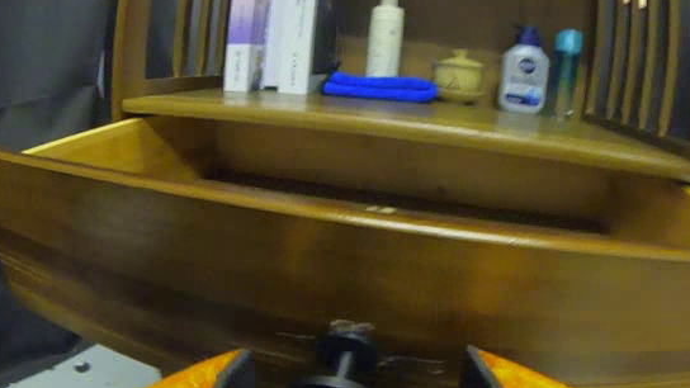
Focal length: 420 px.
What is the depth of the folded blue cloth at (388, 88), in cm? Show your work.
Real span ≈ 13.4 cm
Opposite edges: (324, 83), (436, 92)
Span in the image = √((436 − 324)² + (92 − 83)²) = 112 px
Depth = focal length × real span ÷ span in the image = 420 × 13.4 ÷ 112 = 50.2 cm
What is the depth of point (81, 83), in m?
0.766
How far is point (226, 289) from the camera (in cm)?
15.5
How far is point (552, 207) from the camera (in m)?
0.440
